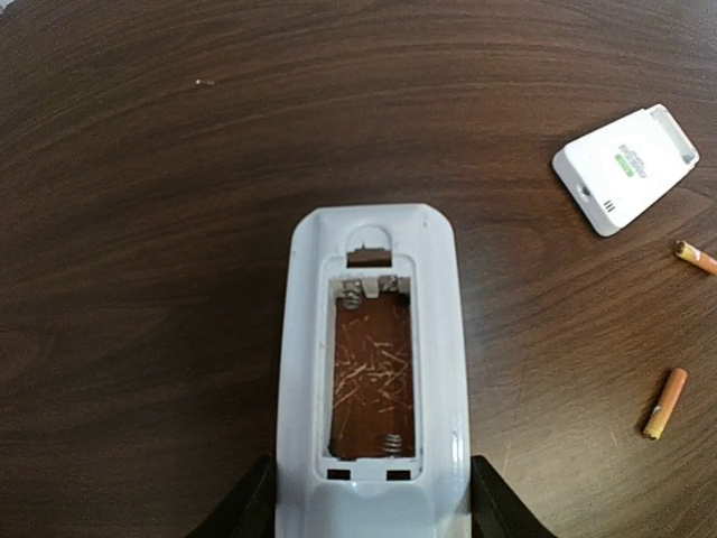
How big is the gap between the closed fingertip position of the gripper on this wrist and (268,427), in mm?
71

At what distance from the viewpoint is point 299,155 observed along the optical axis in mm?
181

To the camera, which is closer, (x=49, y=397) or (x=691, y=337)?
(x=49, y=397)

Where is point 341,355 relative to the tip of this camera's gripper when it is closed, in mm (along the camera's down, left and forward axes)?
(-34, 8, 2)

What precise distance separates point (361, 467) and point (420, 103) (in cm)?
18.7

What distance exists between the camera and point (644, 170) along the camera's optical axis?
0.18 meters

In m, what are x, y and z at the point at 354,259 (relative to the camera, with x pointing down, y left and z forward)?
(-0.005, 0.004, 0.100)

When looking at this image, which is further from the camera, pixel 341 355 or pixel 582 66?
pixel 582 66

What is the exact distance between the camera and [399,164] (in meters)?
0.18

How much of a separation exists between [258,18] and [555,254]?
0.790 feet

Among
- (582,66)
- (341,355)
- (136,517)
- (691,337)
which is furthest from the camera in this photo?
(582,66)

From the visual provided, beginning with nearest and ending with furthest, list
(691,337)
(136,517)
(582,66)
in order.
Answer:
(136,517)
(691,337)
(582,66)

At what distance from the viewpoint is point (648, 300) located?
0.18 metres

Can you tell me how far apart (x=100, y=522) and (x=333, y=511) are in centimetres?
15.3

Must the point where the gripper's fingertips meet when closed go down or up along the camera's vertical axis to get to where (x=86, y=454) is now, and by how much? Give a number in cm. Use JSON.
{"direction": "down", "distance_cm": 3.3}

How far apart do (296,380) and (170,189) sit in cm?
13.9

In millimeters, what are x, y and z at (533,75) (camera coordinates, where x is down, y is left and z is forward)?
(-137, -110, 211)

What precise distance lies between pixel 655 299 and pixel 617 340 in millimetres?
42

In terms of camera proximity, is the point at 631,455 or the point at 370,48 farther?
the point at 370,48

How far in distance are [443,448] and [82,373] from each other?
173mm

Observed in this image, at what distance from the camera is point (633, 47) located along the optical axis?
0.784 ft

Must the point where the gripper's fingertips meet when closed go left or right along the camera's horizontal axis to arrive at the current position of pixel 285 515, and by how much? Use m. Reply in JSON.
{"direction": "left", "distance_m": 0.021}

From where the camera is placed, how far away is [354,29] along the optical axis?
20.9cm

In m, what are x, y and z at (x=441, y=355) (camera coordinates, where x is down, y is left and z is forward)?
(0.018, -0.018, 0.088)

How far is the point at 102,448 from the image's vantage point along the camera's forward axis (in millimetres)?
138

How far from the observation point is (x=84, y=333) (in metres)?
0.15

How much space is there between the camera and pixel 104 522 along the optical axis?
0.420ft
